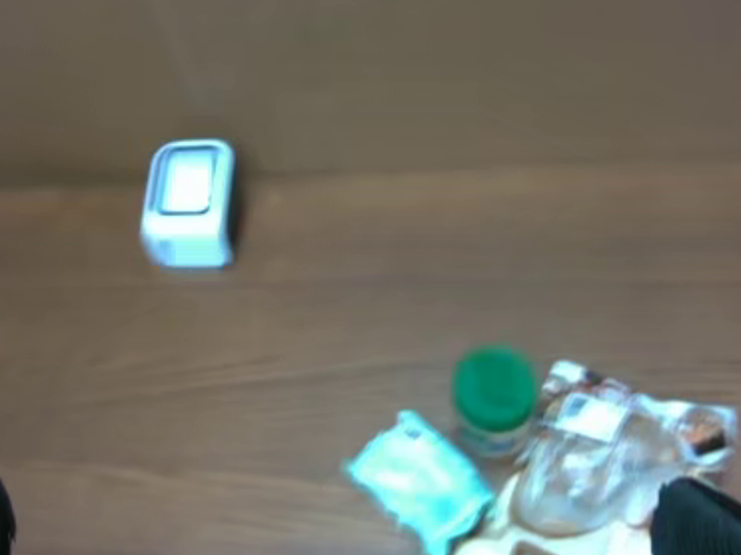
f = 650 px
- How far forward is the green lid, measured from the fingertips along where the gripper points?
- About 34.2 cm.
- Sideways distance, fingertips to the green lid?
- 11.3 cm right.
